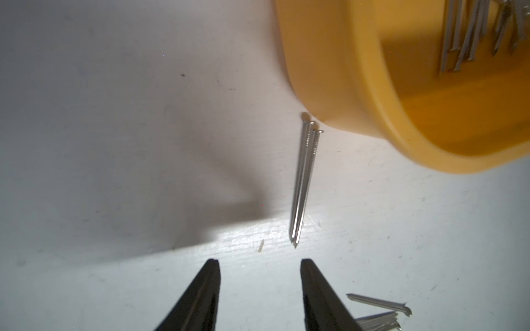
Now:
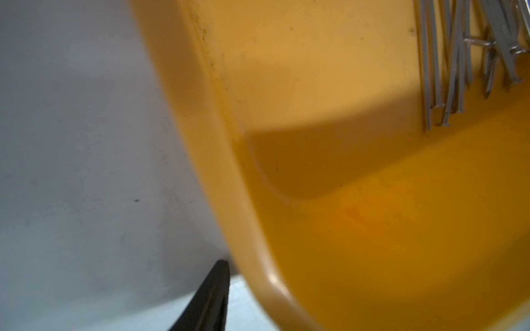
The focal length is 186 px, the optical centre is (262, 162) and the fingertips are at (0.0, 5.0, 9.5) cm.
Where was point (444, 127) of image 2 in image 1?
[455, 73]
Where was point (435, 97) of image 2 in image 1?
[452, 41]
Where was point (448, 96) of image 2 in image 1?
[464, 42]
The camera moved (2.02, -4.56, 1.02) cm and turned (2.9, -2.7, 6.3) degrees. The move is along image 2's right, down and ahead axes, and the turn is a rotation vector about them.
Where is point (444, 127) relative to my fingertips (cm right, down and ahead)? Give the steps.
Same point in image 1: (455, 73)
Lens distortion: small
Corrected for the turn = (455, 73) rotated by (-2.9, 2.7, -6.3) degrees = (458, 59)
Parallax in y = 59 - 127 = -68 px
Pixels from centre = 59 - 162 = -103 px
Depth = (focal length * move down - pixels from centre * move ahead) / parallax = (186 * (-4.56) - (-103) * 1.02) / (-68) = (-848.16 - (-105.06)) / (-68) = -743.1 / (-68) = 10.9 cm
Right of the camera: about 10.7 cm
Down from the camera: about -1.9 cm
Offset = (right, down, depth) - fingertips = (10.7, -1.9, 10.9) - (0.0, 5.0, 9.5) = (10.7, -6.9, 1.4) cm
Between the fingers? no
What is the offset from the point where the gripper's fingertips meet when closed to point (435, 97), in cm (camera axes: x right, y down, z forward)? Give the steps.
Same point in image 1: (452, 41)
Lens distortion: small
Corrected for the turn = (452, 41) rotated by (-2.9, 2.7, -6.3) degrees = (449, 28)
Parallax in y = 28 - 97 = -69 px
Pixels from centre = 28 - 162 = -134 px
Depth = (focal length * move down - pixels from centre * move ahead) / parallax = (186 * (-4.56) - (-134) * 1.02) / (-69) = (-848.16 - (-136.68)) / (-69) = -711.48 / (-69) = 10.3 cm
Right of the camera: about 9.6 cm
Down from the camera: about -3.4 cm
Offset = (right, down, depth) - fingertips = (9.6, -3.4, 10.3) - (0.0, 5.0, 9.5) = (9.6, -8.4, 0.8) cm
Between the fingers? no
